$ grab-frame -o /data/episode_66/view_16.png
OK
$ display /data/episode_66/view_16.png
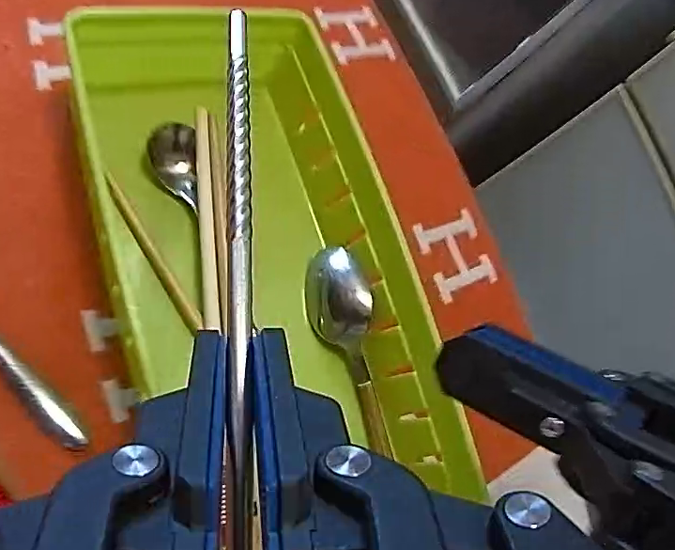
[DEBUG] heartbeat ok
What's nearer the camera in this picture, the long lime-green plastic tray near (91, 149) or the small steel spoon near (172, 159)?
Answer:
the long lime-green plastic tray
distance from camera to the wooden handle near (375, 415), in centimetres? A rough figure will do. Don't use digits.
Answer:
twenty-five centimetres
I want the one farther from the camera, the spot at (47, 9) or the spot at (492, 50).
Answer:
the spot at (492, 50)
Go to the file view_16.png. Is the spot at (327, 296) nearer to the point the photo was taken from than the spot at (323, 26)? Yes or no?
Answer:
yes
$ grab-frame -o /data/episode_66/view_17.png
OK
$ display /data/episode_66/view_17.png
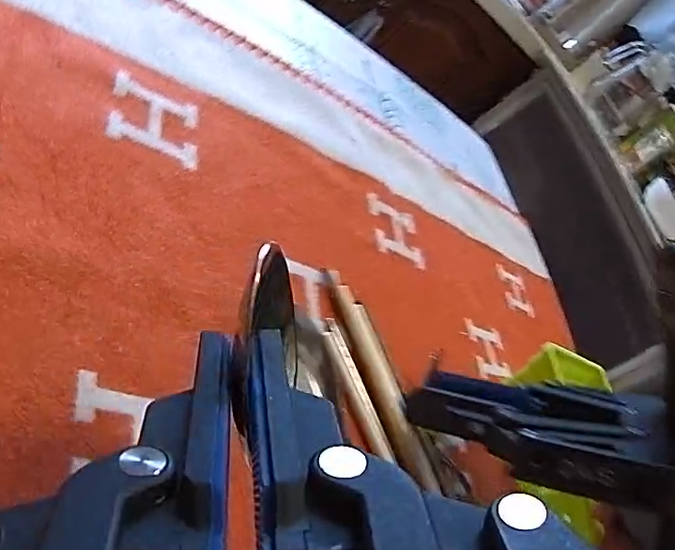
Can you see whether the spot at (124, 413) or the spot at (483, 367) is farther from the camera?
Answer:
the spot at (483, 367)
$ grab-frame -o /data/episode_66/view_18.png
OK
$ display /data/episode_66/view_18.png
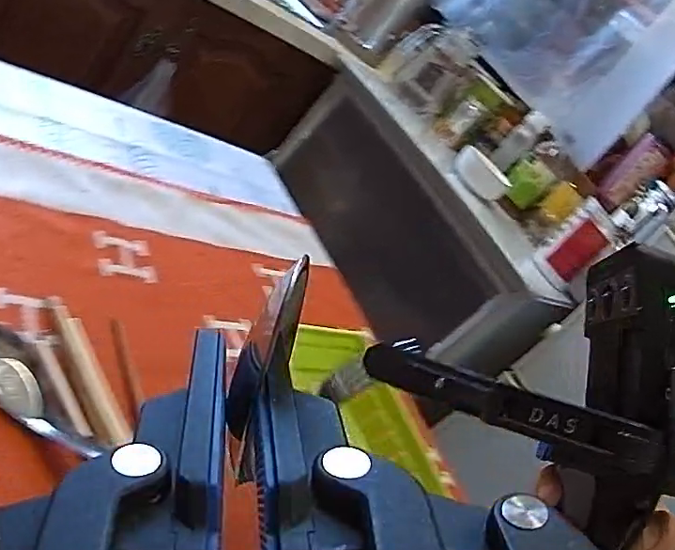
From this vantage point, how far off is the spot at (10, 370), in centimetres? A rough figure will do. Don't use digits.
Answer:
twenty-eight centimetres
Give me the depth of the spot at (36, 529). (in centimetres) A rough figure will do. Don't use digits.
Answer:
six centimetres
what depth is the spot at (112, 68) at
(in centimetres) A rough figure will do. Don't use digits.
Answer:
ninety-one centimetres
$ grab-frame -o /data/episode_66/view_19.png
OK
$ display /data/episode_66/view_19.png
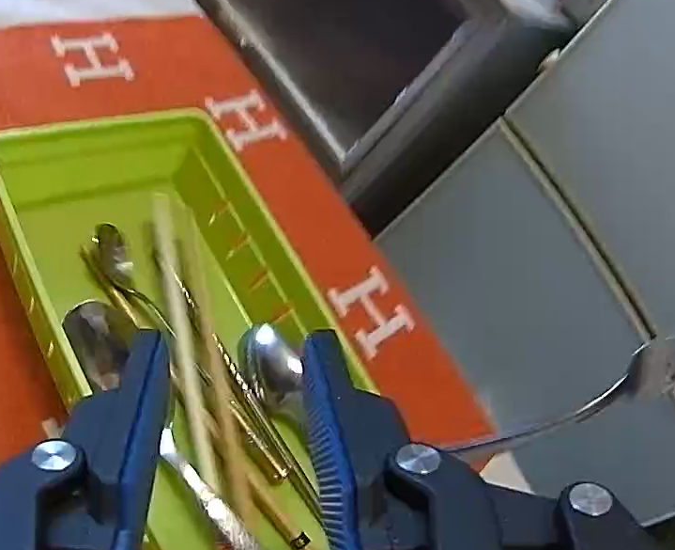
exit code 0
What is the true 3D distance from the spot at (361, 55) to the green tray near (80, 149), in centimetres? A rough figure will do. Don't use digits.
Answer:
fifty-five centimetres
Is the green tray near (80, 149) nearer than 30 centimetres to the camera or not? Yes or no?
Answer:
yes
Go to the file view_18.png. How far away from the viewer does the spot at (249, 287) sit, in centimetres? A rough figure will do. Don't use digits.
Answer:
fifty-two centimetres
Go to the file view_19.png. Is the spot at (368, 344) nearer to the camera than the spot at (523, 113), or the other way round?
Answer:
the spot at (368, 344)
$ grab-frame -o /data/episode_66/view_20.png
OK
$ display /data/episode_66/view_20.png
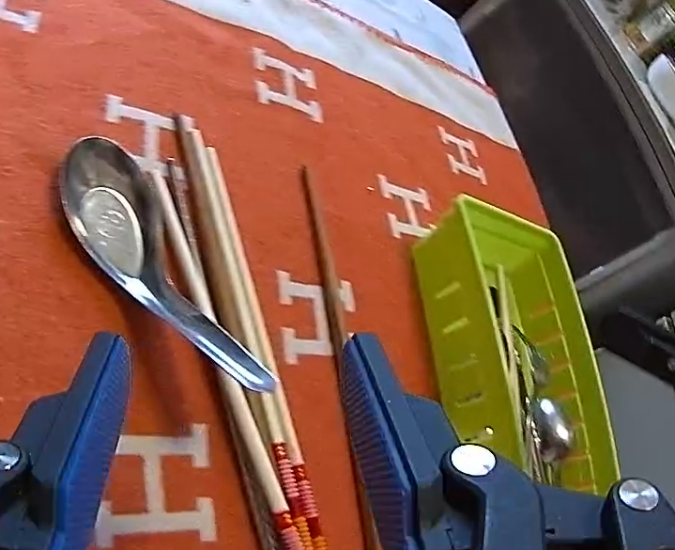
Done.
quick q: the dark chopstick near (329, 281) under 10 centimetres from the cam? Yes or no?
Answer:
no
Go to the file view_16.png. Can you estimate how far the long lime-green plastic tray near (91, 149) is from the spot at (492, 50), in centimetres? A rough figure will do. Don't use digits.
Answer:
sixty-one centimetres
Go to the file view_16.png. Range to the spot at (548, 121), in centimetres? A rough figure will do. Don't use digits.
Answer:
seventy-one centimetres
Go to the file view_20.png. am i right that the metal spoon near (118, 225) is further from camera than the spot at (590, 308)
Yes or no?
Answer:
no
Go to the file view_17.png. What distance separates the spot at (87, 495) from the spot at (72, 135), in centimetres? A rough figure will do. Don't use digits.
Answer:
seventeen centimetres
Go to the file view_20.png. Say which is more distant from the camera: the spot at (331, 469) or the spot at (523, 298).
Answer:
the spot at (523, 298)
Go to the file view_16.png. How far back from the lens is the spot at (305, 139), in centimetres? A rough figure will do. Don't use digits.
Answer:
twenty-seven centimetres
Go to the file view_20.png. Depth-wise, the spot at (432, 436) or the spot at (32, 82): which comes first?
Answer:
the spot at (432, 436)
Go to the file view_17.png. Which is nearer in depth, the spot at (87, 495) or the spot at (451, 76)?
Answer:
the spot at (87, 495)
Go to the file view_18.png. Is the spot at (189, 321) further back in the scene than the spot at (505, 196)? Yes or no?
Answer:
no
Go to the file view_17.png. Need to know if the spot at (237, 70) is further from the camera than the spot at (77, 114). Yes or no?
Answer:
yes
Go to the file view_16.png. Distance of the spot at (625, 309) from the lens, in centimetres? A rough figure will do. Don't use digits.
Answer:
sixty-two centimetres
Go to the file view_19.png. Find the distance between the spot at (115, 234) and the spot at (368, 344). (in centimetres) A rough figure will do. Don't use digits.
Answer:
fifteen centimetres
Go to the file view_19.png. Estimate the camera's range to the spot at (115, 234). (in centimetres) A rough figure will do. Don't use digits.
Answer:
twenty-five centimetres
